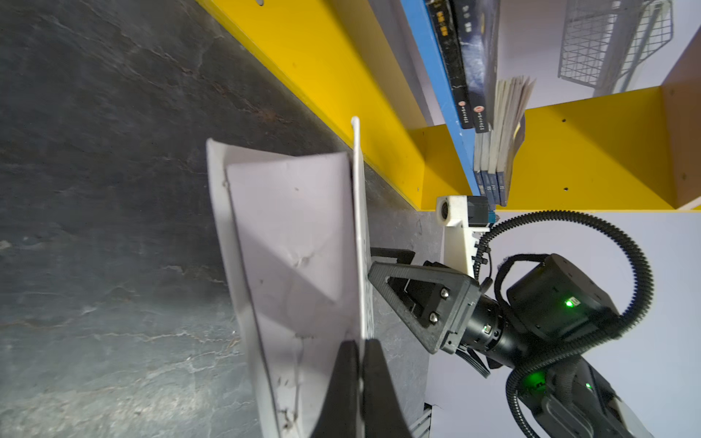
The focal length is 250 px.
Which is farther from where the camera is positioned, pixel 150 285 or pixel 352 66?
pixel 352 66

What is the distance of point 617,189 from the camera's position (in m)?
0.397

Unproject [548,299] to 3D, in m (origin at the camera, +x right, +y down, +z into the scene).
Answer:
(0.176, 0.072, 0.224)

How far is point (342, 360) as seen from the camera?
79 millimetres

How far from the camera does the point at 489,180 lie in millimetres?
359

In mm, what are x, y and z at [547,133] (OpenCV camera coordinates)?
(363, -146, 466)

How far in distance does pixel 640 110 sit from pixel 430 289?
0.498m

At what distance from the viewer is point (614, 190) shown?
398mm

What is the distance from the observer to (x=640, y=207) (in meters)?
0.378

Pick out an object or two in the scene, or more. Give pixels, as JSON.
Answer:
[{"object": "pages", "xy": [292, 236]}]

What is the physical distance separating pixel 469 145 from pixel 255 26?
26.7 centimetres

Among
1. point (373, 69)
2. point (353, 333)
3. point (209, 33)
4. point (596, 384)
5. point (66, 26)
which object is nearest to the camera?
point (353, 333)

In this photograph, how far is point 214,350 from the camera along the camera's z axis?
18.7cm

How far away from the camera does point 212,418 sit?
0.611ft

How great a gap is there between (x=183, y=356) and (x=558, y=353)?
0.314 metres

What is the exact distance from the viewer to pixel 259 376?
0.104 metres

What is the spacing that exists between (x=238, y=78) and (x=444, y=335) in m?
0.259

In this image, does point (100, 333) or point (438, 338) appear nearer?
point (100, 333)
